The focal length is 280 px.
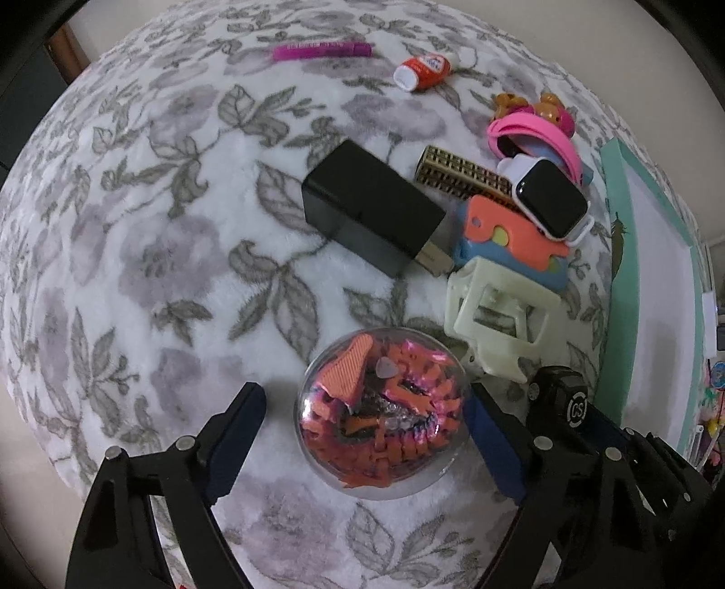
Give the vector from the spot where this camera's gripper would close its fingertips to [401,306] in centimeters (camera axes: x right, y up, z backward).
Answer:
(1.9, 3.7, -0.1)

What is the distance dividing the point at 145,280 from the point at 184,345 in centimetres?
4.6

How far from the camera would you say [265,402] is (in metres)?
0.116

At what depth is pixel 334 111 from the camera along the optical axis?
0.146 meters

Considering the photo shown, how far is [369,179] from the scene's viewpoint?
9.7 cm

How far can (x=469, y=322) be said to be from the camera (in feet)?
0.362

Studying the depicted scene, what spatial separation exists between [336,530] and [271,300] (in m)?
0.124

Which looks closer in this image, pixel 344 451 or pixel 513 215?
pixel 344 451

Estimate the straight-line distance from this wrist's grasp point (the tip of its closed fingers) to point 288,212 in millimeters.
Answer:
93

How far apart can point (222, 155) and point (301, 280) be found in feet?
0.321

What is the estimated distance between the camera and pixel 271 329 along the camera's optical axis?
124mm

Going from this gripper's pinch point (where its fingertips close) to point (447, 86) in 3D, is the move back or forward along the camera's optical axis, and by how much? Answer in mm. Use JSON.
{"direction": "forward", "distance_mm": 30}

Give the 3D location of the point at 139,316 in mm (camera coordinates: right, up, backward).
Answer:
(-121, -3, -117)

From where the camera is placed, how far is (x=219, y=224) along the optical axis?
12.9 cm

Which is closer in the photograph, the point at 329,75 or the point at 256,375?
the point at 256,375

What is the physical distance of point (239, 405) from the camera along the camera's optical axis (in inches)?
3.56

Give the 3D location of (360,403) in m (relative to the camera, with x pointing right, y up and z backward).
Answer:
(0.000, -0.034, -0.100)

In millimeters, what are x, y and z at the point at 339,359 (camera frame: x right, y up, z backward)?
(-8, -17, -98)

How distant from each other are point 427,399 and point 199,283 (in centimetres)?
11.9

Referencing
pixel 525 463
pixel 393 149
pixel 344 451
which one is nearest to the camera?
pixel 525 463

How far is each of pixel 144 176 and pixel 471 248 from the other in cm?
20.6

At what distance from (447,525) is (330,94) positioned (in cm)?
28.0

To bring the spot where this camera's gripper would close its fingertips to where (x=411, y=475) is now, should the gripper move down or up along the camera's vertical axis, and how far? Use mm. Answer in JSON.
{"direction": "down", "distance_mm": 34}

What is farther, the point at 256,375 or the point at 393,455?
the point at 256,375

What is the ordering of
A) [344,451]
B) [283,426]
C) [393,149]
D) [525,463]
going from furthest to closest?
[393,149] → [283,426] → [344,451] → [525,463]

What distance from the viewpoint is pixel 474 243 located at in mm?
119

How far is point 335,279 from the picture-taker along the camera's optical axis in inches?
5.14
